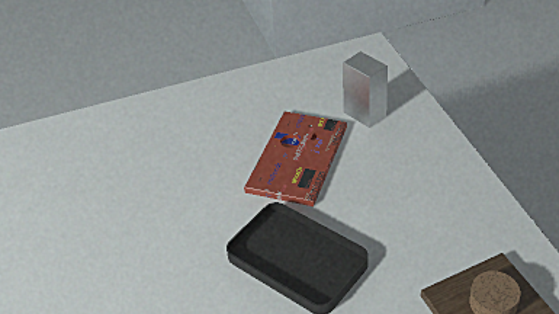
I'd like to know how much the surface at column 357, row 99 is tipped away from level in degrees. 90
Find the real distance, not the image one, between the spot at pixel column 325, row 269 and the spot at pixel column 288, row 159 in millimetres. 144
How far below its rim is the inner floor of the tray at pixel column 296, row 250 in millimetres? 12
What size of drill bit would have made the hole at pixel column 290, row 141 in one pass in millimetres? 21
